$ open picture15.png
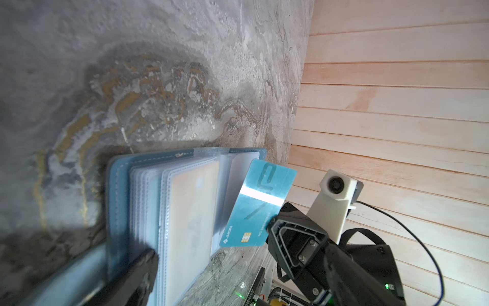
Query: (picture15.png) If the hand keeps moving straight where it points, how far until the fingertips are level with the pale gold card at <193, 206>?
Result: 3.1 cm
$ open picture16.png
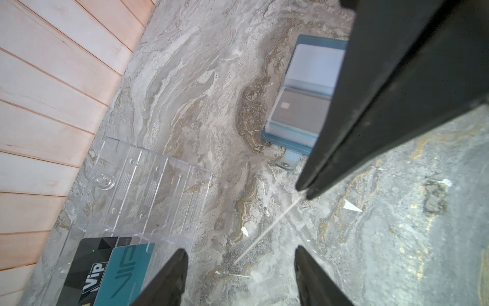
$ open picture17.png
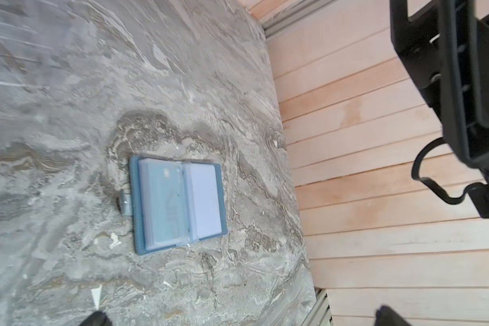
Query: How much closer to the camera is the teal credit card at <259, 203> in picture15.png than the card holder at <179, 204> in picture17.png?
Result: 17.9 cm
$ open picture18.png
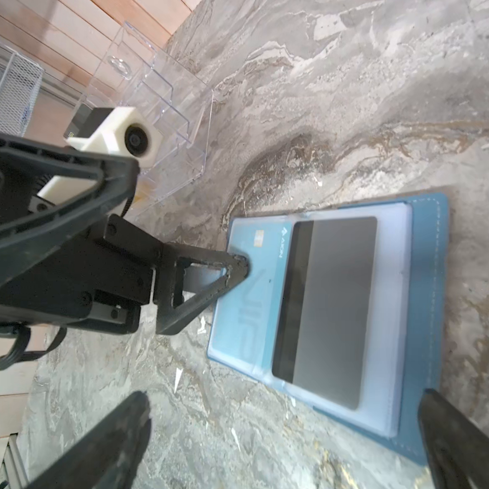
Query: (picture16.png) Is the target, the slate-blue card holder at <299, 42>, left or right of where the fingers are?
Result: right
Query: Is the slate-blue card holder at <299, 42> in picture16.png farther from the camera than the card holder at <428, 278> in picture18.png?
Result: yes
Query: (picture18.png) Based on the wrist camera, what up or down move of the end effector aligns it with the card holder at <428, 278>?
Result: 2.2 cm up
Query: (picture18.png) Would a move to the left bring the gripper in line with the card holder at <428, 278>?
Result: no
